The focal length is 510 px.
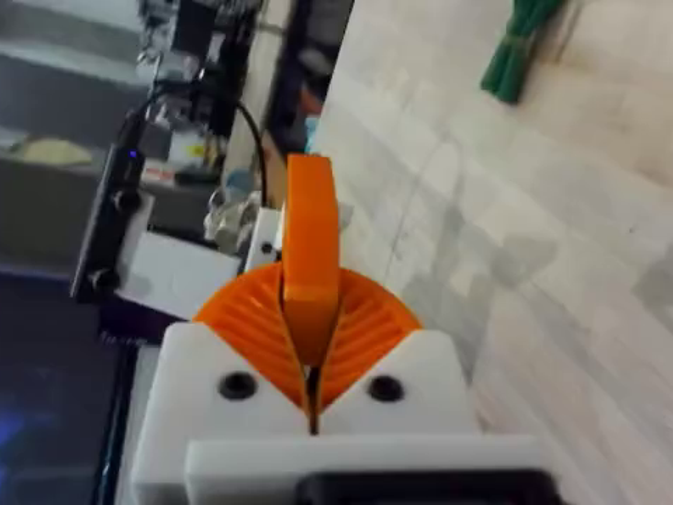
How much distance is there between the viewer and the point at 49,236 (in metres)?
3.311

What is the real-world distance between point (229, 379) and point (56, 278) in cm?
375.2

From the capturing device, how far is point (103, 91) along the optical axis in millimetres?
4080

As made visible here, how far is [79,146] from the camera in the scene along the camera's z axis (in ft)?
11.393

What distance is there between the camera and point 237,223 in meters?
1.491

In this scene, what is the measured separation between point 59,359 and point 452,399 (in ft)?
10.852

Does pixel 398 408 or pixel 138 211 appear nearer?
pixel 398 408

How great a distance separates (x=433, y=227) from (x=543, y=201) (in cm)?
14.4

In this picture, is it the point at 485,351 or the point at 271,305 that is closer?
the point at 271,305

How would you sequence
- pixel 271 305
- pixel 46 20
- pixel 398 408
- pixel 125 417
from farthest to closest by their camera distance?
pixel 46 20, pixel 125 417, pixel 271 305, pixel 398 408

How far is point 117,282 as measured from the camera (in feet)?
1.262

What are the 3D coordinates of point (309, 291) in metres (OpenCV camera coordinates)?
(-0.009, 0.013, 0.169)

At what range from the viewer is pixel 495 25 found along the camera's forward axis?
47.2cm

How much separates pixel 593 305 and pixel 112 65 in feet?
15.492

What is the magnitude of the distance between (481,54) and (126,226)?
0.352 m

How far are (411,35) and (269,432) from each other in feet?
2.009

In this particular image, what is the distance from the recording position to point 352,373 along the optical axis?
0.153 m

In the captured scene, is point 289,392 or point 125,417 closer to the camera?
point 289,392

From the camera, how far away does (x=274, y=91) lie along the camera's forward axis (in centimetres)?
187.7

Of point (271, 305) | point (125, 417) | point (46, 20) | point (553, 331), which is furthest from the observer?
point (46, 20)

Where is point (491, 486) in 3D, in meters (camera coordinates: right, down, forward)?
(0.031, 0.047, 0.106)

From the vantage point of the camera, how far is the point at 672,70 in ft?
0.987

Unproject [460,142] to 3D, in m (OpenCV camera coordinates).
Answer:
(0.116, -0.104, 0.490)
